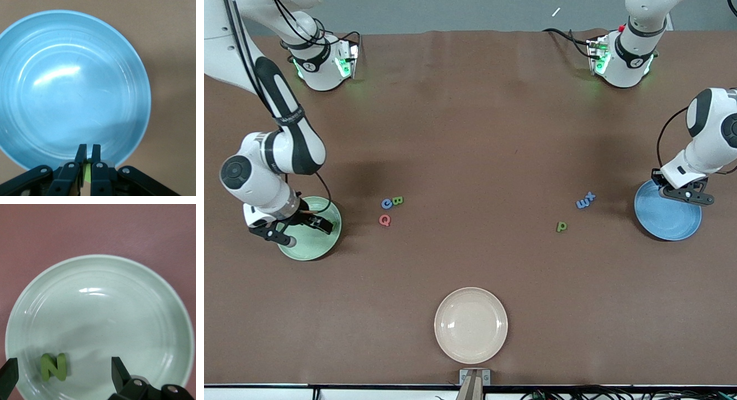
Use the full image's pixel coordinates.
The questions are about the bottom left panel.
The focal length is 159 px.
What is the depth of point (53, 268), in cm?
16.0
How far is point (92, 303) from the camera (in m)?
0.18
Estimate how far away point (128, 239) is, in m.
0.18
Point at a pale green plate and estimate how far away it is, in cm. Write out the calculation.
Location: (127, 306)
Edges: (7, 327), (192, 327)
Size in the image = 192 − 7 = 185 px
Actual size ≈ 19.2 cm
Distance from the camera = focal length × actual size / size in the image = 159 × 19.2 / 185 = 16.5 cm
